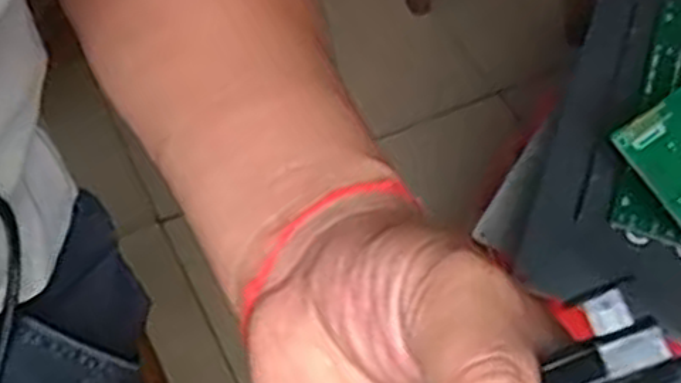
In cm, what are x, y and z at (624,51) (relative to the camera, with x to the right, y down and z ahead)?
(18.9, -9.3, 62.0)

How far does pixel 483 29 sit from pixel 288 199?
1103 mm

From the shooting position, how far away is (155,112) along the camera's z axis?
0.338 metres

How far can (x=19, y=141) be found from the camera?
1.253 feet

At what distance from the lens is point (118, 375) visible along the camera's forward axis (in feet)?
1.425

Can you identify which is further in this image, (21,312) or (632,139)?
(632,139)

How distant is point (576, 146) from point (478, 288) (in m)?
0.397

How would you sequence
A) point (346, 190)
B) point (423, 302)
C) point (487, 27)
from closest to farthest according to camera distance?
point (423, 302)
point (346, 190)
point (487, 27)

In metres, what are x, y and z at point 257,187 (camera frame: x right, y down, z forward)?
(-0.025, -0.001, 0.295)

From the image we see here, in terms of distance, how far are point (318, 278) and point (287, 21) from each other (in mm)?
119

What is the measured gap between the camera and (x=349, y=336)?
0.781ft

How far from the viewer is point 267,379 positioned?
26.0 centimetres

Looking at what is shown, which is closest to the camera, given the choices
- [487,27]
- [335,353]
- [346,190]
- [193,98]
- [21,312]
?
[335,353]

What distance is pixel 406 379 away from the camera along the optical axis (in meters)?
0.226

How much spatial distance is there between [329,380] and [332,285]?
0.025 metres

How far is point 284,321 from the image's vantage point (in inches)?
10.26

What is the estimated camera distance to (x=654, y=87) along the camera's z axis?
1.961 feet

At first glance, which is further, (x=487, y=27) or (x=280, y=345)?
(x=487, y=27)

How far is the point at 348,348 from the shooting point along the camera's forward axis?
24.2cm

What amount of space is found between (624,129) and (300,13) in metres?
0.246

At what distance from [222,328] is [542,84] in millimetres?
564

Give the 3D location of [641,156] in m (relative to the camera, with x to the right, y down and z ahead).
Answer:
(0.165, -0.019, 0.511)

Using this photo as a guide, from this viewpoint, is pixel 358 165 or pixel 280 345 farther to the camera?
pixel 358 165
